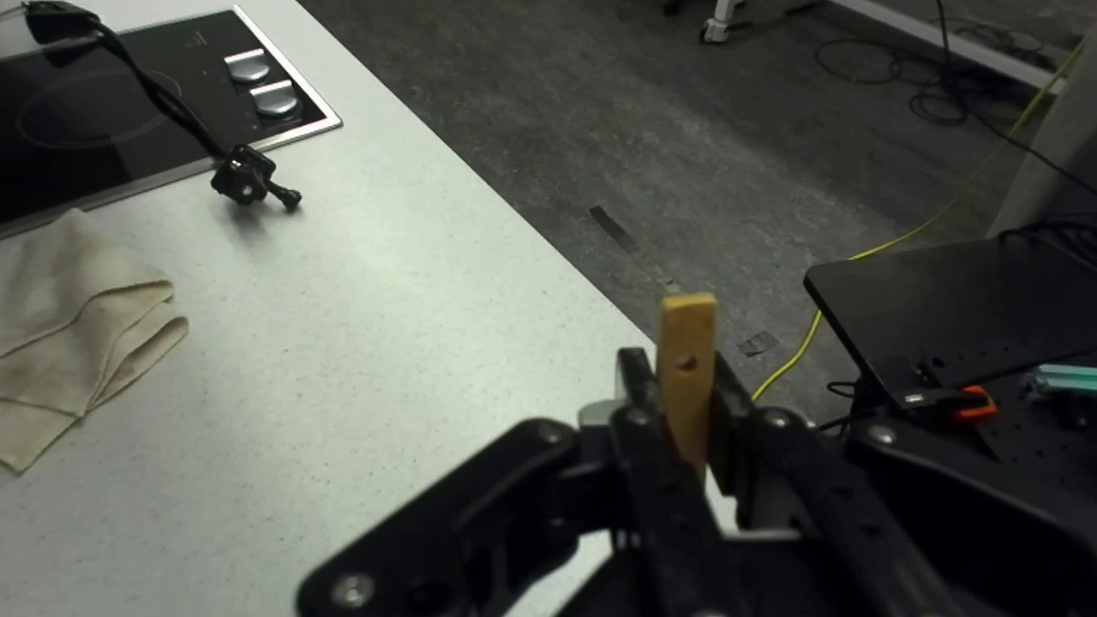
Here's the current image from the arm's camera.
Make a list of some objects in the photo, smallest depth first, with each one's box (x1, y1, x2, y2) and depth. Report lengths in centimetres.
1. beige cloth: [0, 210, 189, 472], 42.6 cm
2. teal tool: [1027, 364, 1097, 392], 56.0 cm
3. black cooktop: [0, 8, 341, 235], 57.7 cm
4. black cable: [92, 20, 229, 161], 60.5 cm
5. black cable: [815, 0, 1097, 196], 240.0 cm
6. black cable: [928, 16, 1046, 55], 248.1 cm

